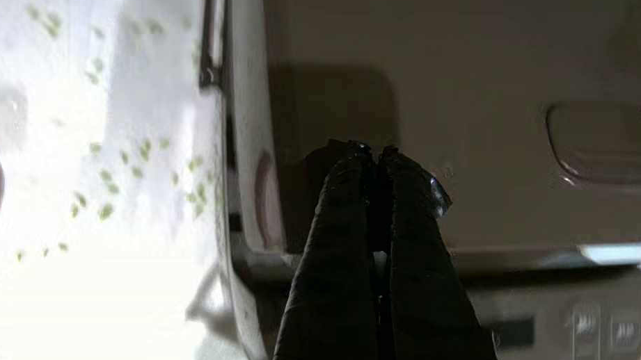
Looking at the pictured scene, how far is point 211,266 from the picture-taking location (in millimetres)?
362

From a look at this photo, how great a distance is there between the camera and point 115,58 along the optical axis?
14.71 inches

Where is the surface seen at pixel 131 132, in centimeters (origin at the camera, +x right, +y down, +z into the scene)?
(-15.0, -3.8, 36.5)

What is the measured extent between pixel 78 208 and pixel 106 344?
0.10 m

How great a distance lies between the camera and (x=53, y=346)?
1.032 ft

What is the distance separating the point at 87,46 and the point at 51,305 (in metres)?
0.20

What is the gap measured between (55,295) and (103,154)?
0.11 metres

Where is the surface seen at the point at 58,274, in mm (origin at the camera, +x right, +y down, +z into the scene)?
(-189, 68, 326)

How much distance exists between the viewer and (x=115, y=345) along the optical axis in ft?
1.08

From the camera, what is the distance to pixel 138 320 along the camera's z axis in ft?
1.11

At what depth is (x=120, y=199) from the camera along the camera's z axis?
351mm

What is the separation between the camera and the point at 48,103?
1.145ft

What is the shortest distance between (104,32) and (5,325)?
23.4cm

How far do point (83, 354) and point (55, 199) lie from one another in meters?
0.12

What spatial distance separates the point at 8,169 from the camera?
32.9cm

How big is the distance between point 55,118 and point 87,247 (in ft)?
0.34

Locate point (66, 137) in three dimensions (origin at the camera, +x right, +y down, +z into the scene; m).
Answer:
(-0.193, -0.032, 0.348)

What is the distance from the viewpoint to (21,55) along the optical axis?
350mm
